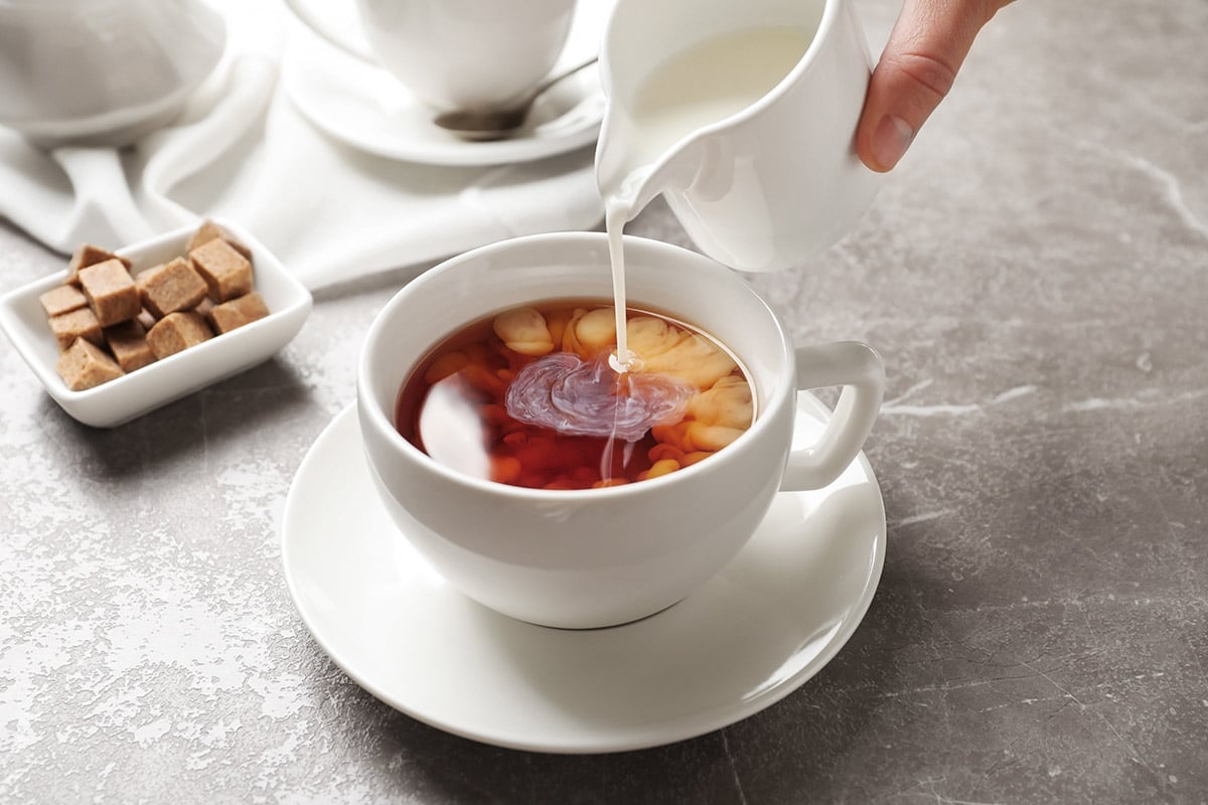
Before the grasp: does the white teacup seen at (626,519) fit within a 2 inches grip aperture? Write 1 for yes and 0 for no.

0

Between the metal spoon seen at (500,116) and the white saucer seen at (562,665), which is nearer the lens?

the white saucer

How wide is the white saucer seen at (562,665) from the gripper's point of view (inches)?

around 5 inches

The white teacup seen at (626,519) is how far from the camera (inches)?

around 16 inches

